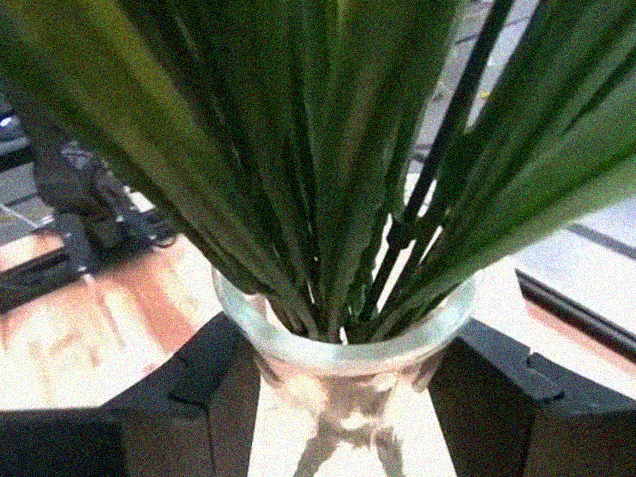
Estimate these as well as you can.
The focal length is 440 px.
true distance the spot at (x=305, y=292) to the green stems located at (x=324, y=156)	28 millimetres
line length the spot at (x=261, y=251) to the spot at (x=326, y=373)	23 millimetres
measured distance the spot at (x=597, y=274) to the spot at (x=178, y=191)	2024 millimetres
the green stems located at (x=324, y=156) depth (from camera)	59 millimetres
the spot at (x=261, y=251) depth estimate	69 millimetres
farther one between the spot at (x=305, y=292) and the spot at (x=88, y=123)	The spot at (x=305, y=292)
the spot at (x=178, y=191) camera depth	58 millimetres
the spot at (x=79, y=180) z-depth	568 millimetres
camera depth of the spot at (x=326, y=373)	73 millimetres
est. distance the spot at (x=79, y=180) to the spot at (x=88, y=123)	599 millimetres
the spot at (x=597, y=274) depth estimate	1739 millimetres
